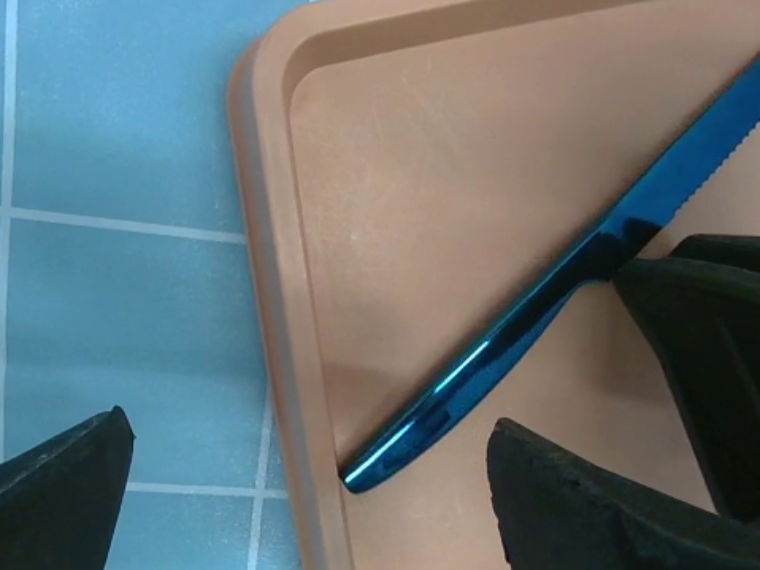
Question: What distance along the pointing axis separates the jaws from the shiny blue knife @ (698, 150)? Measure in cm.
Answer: 8.6 centimetres.

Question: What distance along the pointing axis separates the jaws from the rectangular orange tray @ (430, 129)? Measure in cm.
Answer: 8.1 centimetres.

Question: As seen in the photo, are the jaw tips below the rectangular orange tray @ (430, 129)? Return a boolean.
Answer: True.

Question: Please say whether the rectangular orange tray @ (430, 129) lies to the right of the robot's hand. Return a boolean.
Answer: True

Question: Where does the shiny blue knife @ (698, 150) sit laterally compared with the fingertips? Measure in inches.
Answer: 4.7 inches right.

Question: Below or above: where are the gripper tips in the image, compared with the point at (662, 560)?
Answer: Above.

